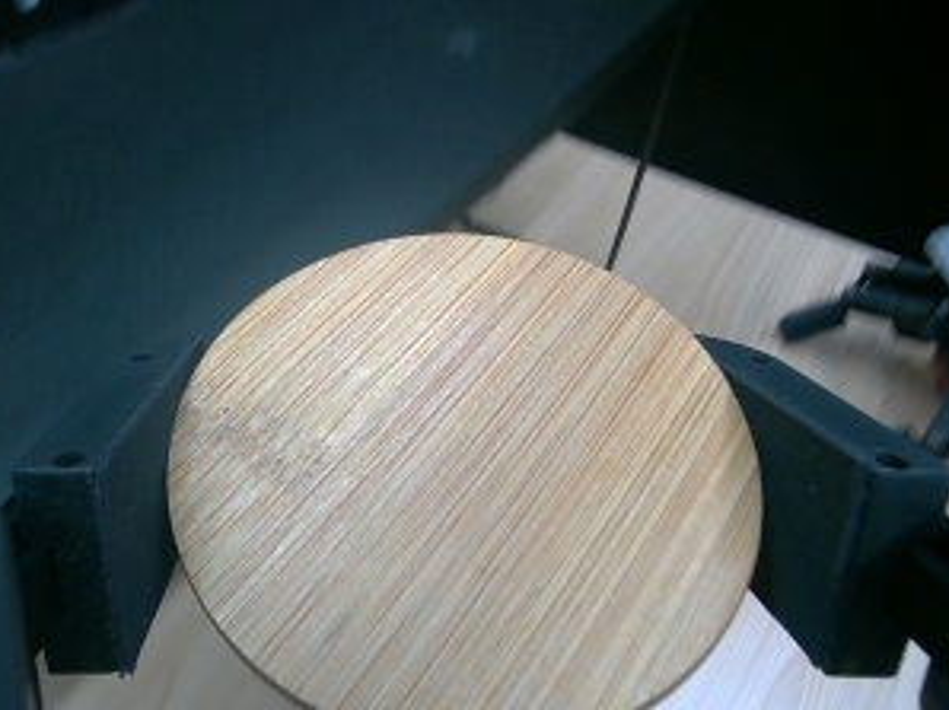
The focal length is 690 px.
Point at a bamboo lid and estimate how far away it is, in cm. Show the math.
Position in the image: (466, 463)
Edges: (170, 471), (756, 471)
Size in pixels = 756 - 170 = 586 px
Real size ~ 6.9 cm
Depth = focal length * real size / size in pixels = 690 * 6.9 / 586 = 8.1 cm
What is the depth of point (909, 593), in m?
0.068
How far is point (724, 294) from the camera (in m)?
0.534
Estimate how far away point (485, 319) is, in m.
0.093
